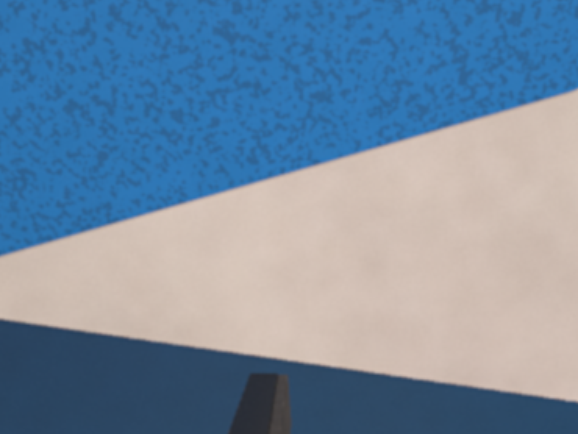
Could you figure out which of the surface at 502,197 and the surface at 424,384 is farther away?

The surface at 424,384

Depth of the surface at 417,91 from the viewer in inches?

6.8in

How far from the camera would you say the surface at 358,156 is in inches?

7.2in

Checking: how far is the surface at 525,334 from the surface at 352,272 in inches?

2.8in

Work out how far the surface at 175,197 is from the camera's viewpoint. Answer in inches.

7.6in

